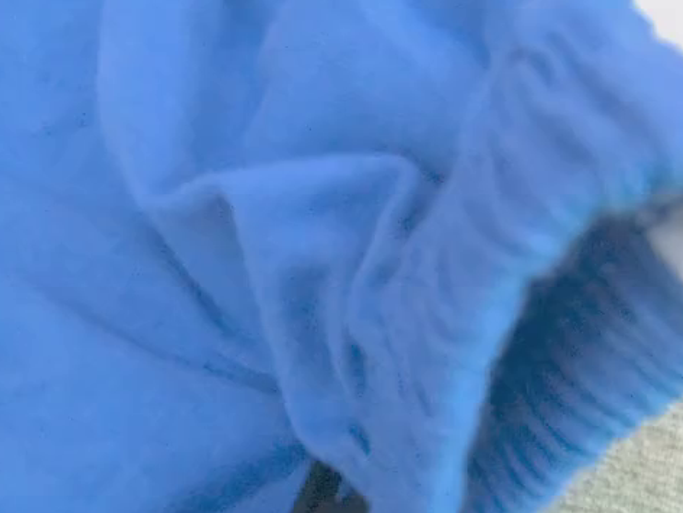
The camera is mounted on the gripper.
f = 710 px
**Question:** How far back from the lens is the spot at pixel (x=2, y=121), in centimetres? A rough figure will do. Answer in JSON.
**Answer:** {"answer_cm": 13}

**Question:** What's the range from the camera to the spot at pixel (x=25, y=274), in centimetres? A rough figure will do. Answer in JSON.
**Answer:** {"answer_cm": 12}

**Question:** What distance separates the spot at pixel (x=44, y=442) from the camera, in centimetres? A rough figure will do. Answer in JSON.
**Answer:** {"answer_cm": 11}

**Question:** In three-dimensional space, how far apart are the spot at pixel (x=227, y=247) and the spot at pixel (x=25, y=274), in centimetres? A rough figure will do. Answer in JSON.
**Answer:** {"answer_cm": 4}

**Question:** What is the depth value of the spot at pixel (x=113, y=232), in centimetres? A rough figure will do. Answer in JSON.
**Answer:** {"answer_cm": 12}

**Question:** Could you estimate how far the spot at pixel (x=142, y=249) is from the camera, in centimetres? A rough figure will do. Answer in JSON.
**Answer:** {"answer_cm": 11}

